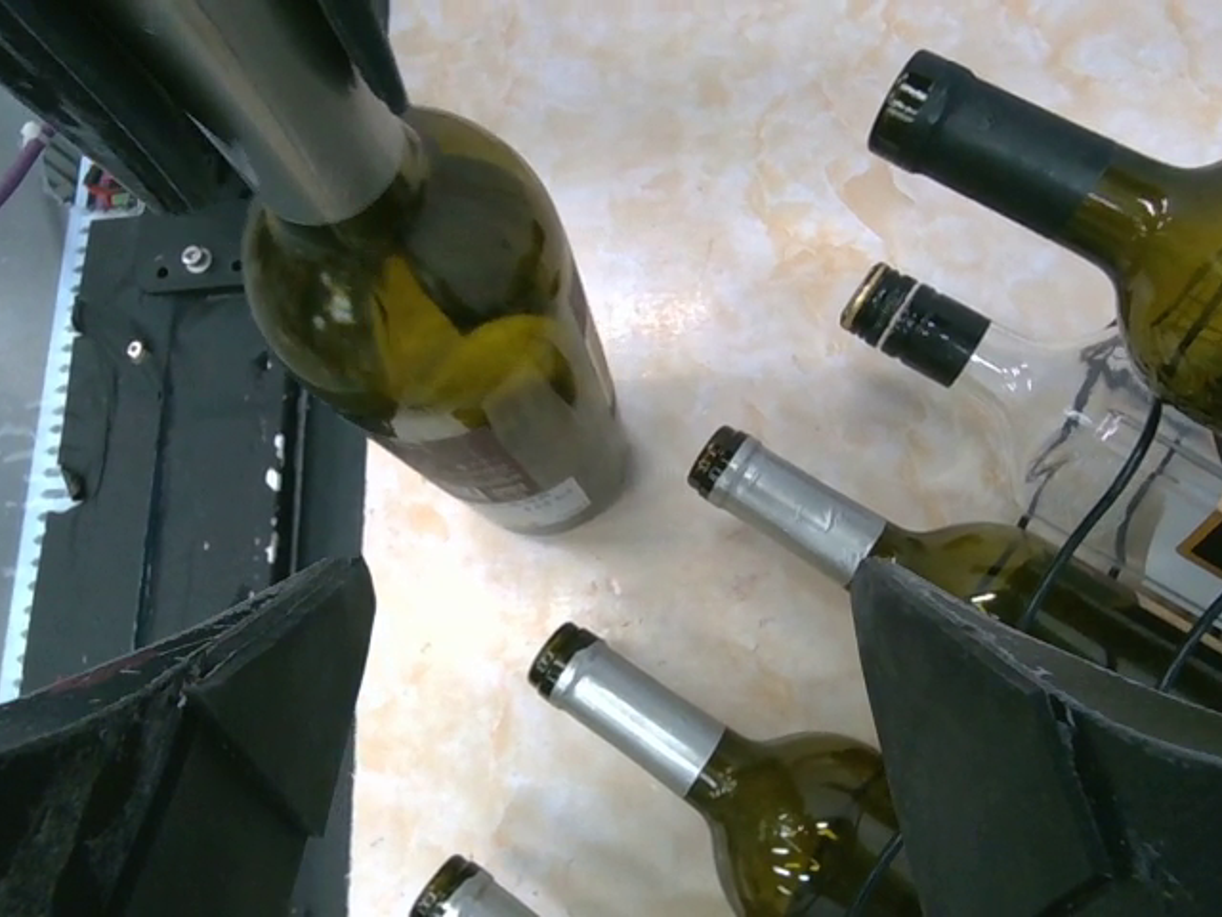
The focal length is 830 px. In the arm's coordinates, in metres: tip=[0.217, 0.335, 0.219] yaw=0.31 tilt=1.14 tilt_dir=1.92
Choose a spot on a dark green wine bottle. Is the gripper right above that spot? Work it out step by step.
Dark green wine bottle: at (982, 558)
Going straight down, the gripper lands at: (658, 643)
Error right in the image: about 0.111 m
Error up in the image: about 0.022 m
Image right, in the arm's axes = (cos(yaw), sin(yaw)) = (cos(0.31), sin(0.31)) = (0.952, 0.305)
Image up, in the arm's axes = (-sin(yaw), cos(yaw)) = (-0.305, 0.952)
Move = error right * image right + error up * image up = 0.111 * (0.952, 0.305) + 0.022 * (-0.305, 0.952) = (0.099, 0.055) m
New position = tip + move = (0.217, 0.335) + (0.099, 0.055) = (0.316, 0.390) m
Distance to move = sqrt(0.099^2 + 0.055^2) = 0.113 m
Lined up (within 0.02 m)? 0.113 >= 0.02, so no
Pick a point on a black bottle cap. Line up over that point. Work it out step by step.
Black bottle cap: at (724, 440)
Going straight down, the gripper lands at: (658, 643)
Error right in the image: about 0.027 m
Error up in the image: about 0.068 m
Image right, in the arm's axes = (cos(yaw), sin(yaw)) = (cos(0.31), sin(0.31)) = (0.952, 0.305)
Image up, in the arm's axes = (-sin(yaw), cos(yaw)) = (-0.305, 0.952)
Move = error right * image right + error up * image up = 0.027 * (0.952, 0.305) + 0.068 * (-0.305, 0.952) = (0.005, 0.073) m
New position = tip + move = (0.217, 0.335) + (0.005, 0.073) = (0.222, 0.408) m
Distance to move = sqrt(0.005^2 + 0.073^2) = 0.073 m
Lined up before moving (within 0.02 m)? 0.073 >= 0.02, so no
